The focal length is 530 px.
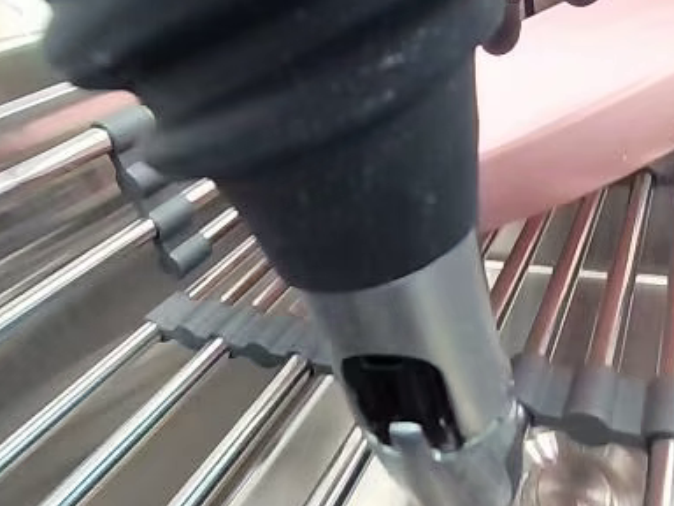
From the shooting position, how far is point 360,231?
0.186 feet

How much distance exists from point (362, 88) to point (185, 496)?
0.469 feet

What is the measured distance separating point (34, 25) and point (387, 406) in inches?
31.14

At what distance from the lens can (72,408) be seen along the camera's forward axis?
17.4 cm

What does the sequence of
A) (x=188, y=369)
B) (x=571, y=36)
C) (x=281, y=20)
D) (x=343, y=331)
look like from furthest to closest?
1. (x=571, y=36)
2. (x=188, y=369)
3. (x=343, y=331)
4. (x=281, y=20)

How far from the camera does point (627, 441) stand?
110 millimetres

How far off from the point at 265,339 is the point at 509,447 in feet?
0.32

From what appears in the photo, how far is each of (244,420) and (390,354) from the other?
0.381 feet

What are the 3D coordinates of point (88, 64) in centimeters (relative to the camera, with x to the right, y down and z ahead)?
(-2.3, -1.8, 5.0)

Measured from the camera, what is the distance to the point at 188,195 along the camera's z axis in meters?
0.22

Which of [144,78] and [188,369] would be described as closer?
[144,78]

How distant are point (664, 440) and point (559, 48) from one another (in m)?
0.22

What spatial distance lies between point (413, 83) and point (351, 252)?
1.9 cm

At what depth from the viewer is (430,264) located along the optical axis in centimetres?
6.0

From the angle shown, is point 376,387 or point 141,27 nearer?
point 141,27

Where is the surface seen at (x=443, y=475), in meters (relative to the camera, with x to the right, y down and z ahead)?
(0.015, 0.031, 0.076)

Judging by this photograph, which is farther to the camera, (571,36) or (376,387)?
(571,36)

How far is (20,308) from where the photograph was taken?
0.524 feet

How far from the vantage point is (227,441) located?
166 mm

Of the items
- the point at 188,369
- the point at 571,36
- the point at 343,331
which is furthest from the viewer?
the point at 571,36

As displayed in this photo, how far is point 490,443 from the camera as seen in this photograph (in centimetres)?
7.3

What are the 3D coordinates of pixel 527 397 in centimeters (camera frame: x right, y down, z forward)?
(4.2, 3.2, 11.6)

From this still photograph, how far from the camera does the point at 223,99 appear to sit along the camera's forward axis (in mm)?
49
